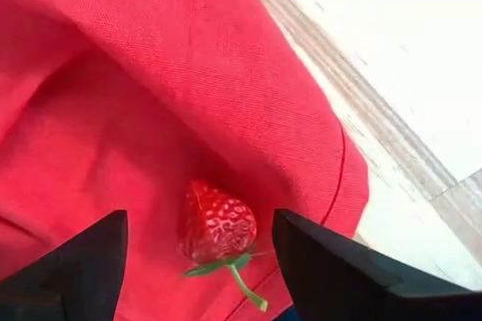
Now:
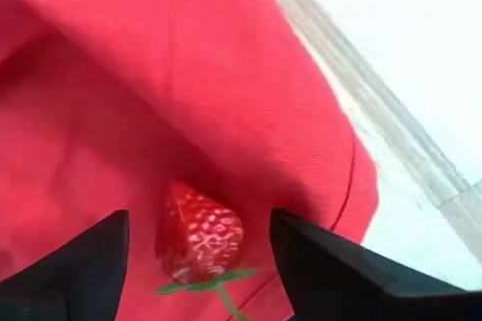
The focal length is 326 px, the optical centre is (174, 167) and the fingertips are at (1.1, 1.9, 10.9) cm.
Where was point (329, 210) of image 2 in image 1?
[321, 201]
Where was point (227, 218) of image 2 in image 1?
[239, 207]
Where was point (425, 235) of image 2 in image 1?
[419, 226]
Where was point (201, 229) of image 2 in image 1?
[217, 215]
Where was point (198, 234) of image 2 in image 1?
[214, 219]
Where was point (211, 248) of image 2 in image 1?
[226, 231]
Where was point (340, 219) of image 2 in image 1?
[331, 209]
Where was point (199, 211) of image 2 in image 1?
[215, 200]
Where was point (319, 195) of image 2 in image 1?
[312, 188]
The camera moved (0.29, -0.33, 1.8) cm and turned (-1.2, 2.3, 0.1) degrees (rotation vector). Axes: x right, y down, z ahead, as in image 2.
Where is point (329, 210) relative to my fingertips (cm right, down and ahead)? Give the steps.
Same point in image 1: (321, 201)
Lens distortion: small, but the shift is too small to rely on once the turn is undone
Depth by eye ≈ 9.3 cm
Right of the camera = (x − centre x) × depth ÷ focal length = (329 − 174) × 9.3 ÷ 326 = 4.4 cm
Down from the camera = (y − centre y) × depth ÷ focal length = (210 − 167) × 9.3 ÷ 326 = 1.2 cm
From the fingertips = (right, down, depth) − fingertips = (4.4, 1.2, 9.3) − (1.1, 1.9, 10.9) = (3.3, -0.7, -1.6) cm
Would closing now pinch that exact spot? maybe
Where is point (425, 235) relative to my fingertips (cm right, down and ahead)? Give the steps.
Same point in image 1: (419, 226)
Lens distortion: small
Without the rotation = (419, 226) rotated by (1.2, -2.3, -0.1) degrees = (398, 217)
Disparity in x = 398 − 425 = -27 px
Pixels from centre = 398 − 174 = 224 px
Depth = (focal length × move right − pixels from centre × move ahead) ÷ disparity = (326 × 0.29 − 224 × 1.8) ÷ (-27) = (94.54 − 403.2) ÷ (-27) = -308.66 ÷ (-27) = 11.4 cm
Right of the camera = (x − centre x) × depth ÷ focal length = (425 − 174) × 11.4 ÷ 326 = 8.8 cm
Down from the camera = (y − centre y) × depth ÷ focal length = (235 − 167) × 11.4 ÷ 326 = 2.4 cm
From the fingertips = (right, down, depth) − fingertips = (8.8, 2.4, 11.4) − (1.1, 1.9, 10.9) = (7.7, 0.5, 0.5) cm
Would closing now pinch that exact spot? no
